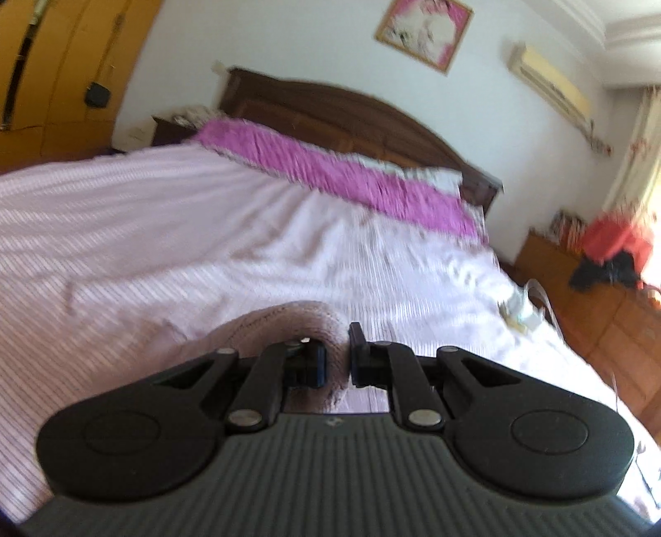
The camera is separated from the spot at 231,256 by 49 centimetres.
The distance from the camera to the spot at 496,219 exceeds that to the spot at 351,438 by 216 centimetres.
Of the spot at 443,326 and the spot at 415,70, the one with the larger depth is the spot at 415,70.
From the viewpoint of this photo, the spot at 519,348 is 59 centimetres away.
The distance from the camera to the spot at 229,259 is 44 centimetres.
